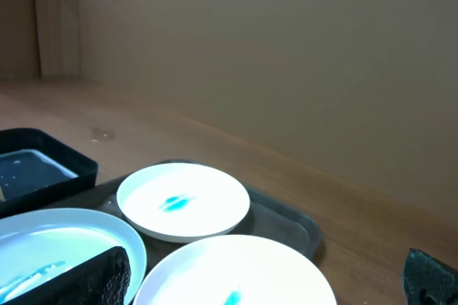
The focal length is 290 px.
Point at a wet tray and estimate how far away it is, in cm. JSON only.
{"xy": [275, 222], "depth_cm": 43.3}
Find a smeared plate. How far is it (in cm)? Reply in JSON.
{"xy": [184, 202], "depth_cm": 42.6}
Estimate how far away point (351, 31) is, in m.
0.536
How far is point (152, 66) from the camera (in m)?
0.788
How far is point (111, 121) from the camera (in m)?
0.644
